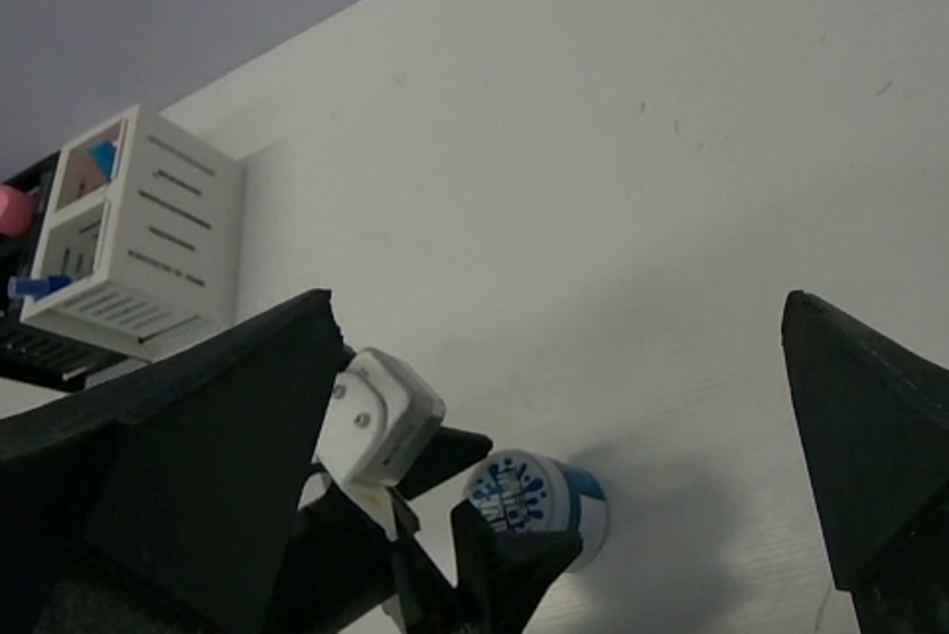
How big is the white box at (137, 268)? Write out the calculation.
Real size ≈ 21.7 cm
Opposite edges: (119, 350), (171, 124)
Size in the image = √((171 - 119)² + (350 - 124)²) = 232 px
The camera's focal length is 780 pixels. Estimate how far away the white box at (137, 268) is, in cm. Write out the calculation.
Distance from the camera = focal length × real size / size in the image = 780 × 21.7 / 232 = 73.0 cm
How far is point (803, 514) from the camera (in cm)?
43.2
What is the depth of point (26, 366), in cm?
73.0
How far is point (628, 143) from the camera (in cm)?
59.6
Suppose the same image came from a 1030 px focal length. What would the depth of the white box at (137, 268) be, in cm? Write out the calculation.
Distance from the camera = focal length × real size / size in the image = 1030 × 21.7 / 232 = 96.3 cm
